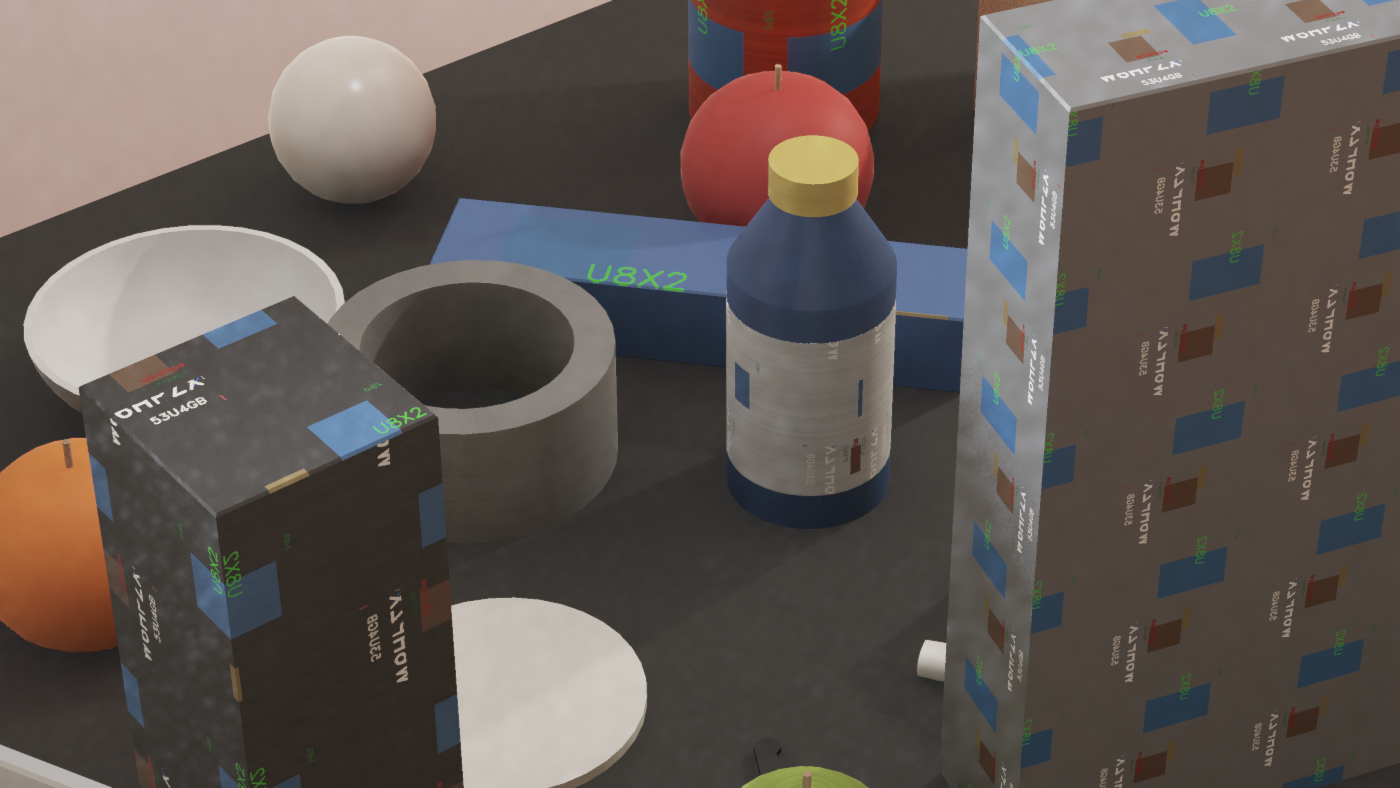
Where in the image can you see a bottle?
[810,345]

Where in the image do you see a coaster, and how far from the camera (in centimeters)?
(542, 694), 104.4 centimeters

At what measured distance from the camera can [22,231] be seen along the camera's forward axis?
4.166 ft

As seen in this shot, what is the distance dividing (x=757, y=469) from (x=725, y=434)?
0.177 feet

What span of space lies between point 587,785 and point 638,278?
9.33 inches

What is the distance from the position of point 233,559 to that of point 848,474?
0.33 meters

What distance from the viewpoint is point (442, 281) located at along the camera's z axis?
115.6cm

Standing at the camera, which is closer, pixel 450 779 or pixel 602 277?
pixel 450 779

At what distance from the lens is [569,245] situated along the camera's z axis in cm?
120.0

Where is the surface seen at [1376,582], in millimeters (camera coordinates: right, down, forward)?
(205, 57, 965)

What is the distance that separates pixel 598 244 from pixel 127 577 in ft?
1.17

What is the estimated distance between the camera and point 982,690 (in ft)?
3.17

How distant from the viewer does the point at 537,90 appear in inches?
53.28

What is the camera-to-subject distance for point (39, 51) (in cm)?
153.6

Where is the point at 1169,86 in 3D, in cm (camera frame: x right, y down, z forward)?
(12.1, -7.9, 82.2)

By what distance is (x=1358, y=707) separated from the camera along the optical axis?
1.00m

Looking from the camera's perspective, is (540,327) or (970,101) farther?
(970,101)

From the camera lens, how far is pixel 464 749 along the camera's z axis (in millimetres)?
1023

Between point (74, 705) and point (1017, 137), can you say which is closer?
point (1017, 137)
